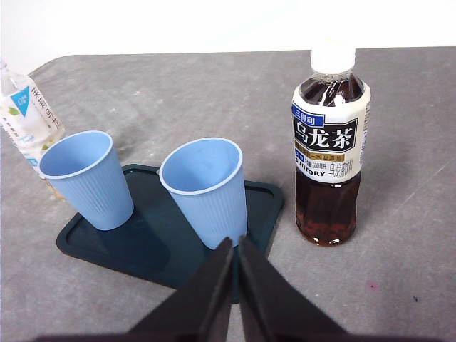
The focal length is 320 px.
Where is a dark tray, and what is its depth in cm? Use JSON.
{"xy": [100, 245], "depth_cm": 39.4}
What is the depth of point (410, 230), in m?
0.34
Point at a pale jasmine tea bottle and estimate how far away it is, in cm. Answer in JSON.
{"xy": [26, 113], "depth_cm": 40.1}
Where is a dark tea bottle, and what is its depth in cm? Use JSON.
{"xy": [330, 149], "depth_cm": 24.9}
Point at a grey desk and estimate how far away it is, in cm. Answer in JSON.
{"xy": [398, 235], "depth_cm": 33.6}
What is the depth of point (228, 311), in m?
0.11
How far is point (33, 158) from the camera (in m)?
0.44
